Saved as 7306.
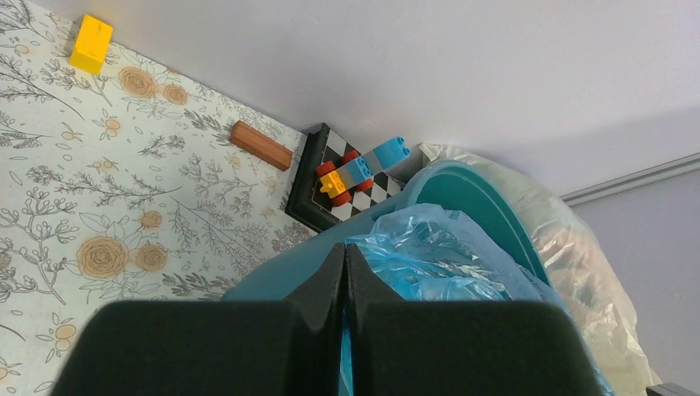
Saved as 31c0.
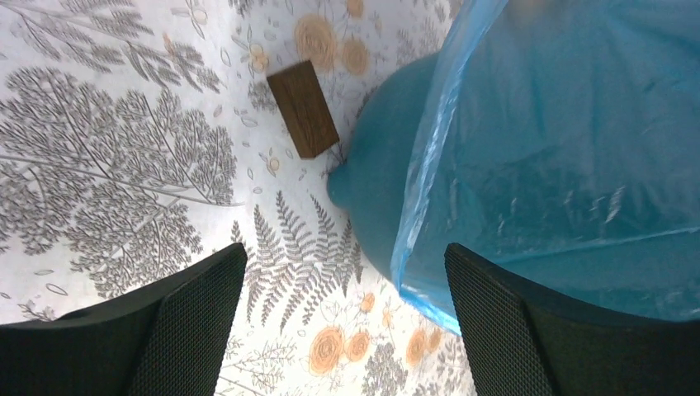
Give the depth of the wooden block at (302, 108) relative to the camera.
23.1 cm
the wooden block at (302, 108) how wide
3.1 cm
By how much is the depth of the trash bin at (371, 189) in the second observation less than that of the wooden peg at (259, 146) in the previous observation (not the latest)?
23.3 cm
